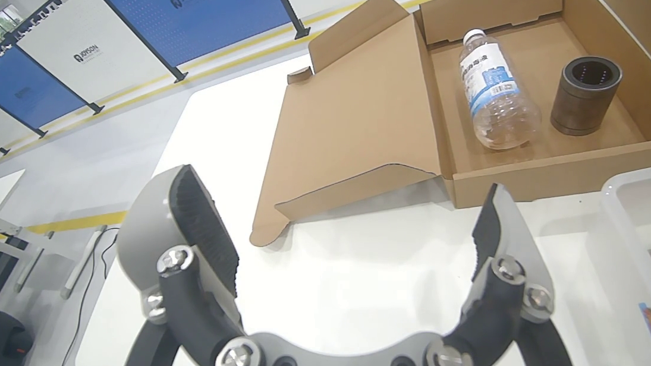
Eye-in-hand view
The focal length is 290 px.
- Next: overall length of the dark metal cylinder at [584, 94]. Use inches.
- About 3.3 inches.
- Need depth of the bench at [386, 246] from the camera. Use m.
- About 0.320 meters.
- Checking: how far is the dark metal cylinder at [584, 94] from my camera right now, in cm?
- About 26.4 centimeters.
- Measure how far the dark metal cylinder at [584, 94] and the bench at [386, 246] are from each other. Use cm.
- About 25.1 centimeters.
